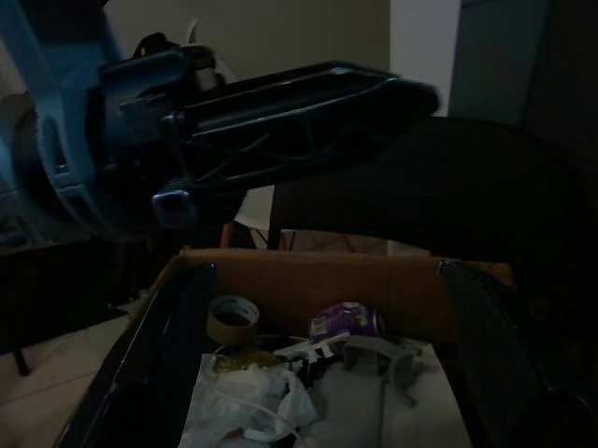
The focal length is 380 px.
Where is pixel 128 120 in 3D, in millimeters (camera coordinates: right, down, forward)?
(-50, -28, 112)

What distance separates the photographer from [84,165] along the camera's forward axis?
108mm

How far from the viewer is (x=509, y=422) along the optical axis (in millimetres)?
70

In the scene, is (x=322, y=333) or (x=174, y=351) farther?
(x=322, y=333)

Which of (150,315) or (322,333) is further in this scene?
(322,333)

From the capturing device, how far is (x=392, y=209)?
46.7cm

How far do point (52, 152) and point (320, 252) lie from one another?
37.8cm

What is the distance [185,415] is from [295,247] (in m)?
0.43

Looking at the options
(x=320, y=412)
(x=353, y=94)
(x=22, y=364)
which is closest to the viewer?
(x=353, y=94)

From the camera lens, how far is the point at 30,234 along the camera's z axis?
5.18 inches

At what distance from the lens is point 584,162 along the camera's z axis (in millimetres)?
402

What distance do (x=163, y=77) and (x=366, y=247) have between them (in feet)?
1.23

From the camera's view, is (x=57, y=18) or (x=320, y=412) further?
(x=320, y=412)

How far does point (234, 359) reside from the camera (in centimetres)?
38.9

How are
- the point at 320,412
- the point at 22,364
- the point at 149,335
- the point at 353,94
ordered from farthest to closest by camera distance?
1. the point at 22,364
2. the point at 320,412
3. the point at 353,94
4. the point at 149,335

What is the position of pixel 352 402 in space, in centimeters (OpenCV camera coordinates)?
(4.8, 16.9, 34.1)

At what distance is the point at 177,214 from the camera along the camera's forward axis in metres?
0.12

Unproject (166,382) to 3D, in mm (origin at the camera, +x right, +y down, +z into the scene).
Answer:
(-25, 31, 71)

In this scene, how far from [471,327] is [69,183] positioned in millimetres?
113

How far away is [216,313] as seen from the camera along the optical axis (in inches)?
18.19

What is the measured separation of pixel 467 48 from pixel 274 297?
0.36m

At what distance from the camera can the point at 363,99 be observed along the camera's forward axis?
103 millimetres

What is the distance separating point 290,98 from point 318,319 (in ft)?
1.26
